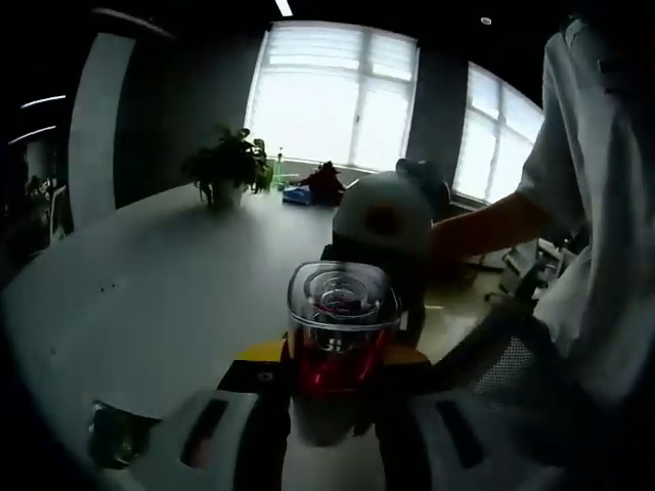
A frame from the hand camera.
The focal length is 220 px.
Input: How far would I have to move to get from the potted plant at x=230, y=169 to the skincare bottle at x=340, y=332 in a straight line? Use feet. Roughly is fine.
Output: 3 feet
Input: How far would I have to move to get from point x=266, y=108 to the white table at x=155, y=285 in a straight line? Use feet. Roughly is fine.
Output: 8 feet
Input: How far would I have to move to get from point x=399, y=72 to point x=448, y=92 in a straight line? Use feet. Roughly is fine.
Output: 2 feet
